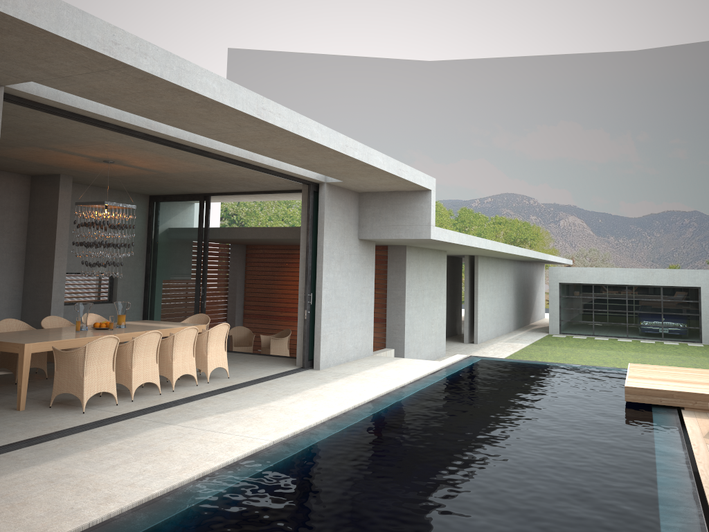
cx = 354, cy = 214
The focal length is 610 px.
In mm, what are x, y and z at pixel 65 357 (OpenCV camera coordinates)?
(-3383, 1675, 7160)

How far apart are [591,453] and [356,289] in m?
6.42

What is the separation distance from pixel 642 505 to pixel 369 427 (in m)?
2.94

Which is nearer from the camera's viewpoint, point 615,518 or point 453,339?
point 615,518

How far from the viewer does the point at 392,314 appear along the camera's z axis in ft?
47.6

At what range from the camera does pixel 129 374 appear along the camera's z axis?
771 cm

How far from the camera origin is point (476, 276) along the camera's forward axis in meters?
20.8

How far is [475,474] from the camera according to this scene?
17.4 ft

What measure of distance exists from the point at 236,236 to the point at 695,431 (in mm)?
9244

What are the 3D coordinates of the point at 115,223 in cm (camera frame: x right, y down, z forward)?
(-496, 18, 1269)

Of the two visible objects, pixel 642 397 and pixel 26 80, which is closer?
pixel 26 80

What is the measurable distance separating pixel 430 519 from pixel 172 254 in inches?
393

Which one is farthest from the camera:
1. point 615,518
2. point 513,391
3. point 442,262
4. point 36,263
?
point 442,262

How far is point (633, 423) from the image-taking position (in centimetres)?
731

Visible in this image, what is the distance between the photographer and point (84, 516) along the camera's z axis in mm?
4208

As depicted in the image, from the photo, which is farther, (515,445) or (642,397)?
(642,397)

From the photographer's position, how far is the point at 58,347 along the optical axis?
7490mm

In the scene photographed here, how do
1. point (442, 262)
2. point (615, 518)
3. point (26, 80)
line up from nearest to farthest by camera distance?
1. point (615, 518)
2. point (26, 80)
3. point (442, 262)

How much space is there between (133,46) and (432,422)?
5141mm

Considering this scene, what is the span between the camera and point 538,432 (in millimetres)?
6774

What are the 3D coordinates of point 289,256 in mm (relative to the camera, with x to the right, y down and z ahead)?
(-1737, 1115, 16244)

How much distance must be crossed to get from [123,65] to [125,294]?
916 cm

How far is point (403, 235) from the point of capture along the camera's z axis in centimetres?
1165
